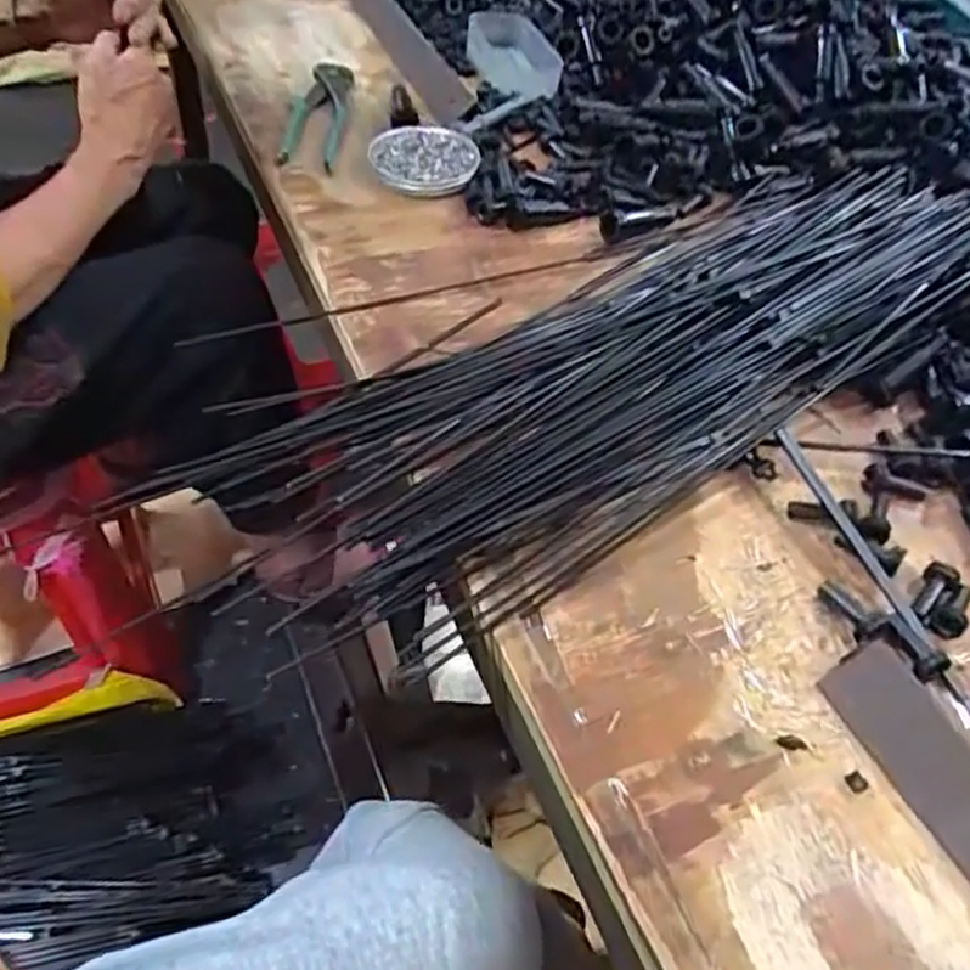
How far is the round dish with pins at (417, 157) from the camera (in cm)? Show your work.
Edges: (367, 160), (481, 160)
Physical span parallel to the image plane ≈ 9.5 cm
Span in pixels = 481 − 367 = 114 px
Focal length ≈ 840 px
Depth = focal length × physical span ÷ span in pixels = 840 × 9.5 ÷ 114 = 70.0 cm
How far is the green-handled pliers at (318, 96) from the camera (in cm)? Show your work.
Edges: (318, 63), (289, 162)
Physical span parallel to the image plane ≈ 9.0 cm
Span in pixels = √((318 − 289)² + (162 − 63)²) = 103 px
Depth = focal length × physical span ÷ span in pixels = 840 × 9.0 ÷ 103 = 73.4 cm
